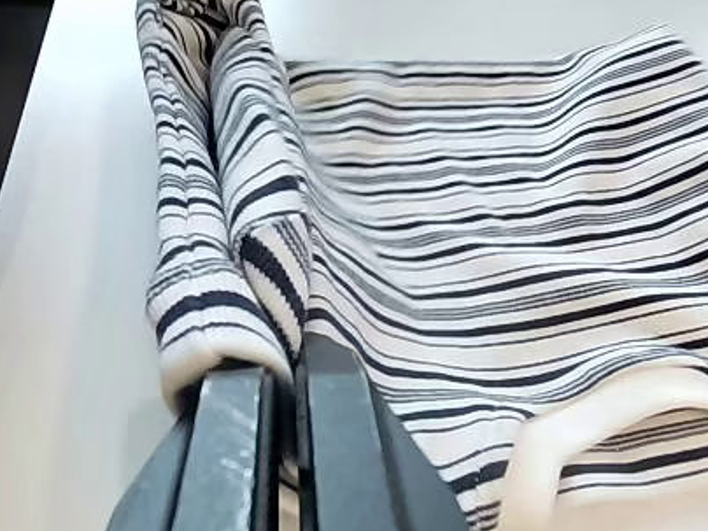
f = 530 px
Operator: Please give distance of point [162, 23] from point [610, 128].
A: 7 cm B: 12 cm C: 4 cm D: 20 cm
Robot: D
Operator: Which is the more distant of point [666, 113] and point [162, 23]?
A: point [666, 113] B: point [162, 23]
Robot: A
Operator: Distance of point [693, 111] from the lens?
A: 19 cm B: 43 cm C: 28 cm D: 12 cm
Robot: C
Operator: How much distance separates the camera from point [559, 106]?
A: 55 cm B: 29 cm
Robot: B
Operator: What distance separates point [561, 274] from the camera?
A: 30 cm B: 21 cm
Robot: B
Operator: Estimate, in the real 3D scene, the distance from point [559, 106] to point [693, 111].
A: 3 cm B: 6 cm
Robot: B
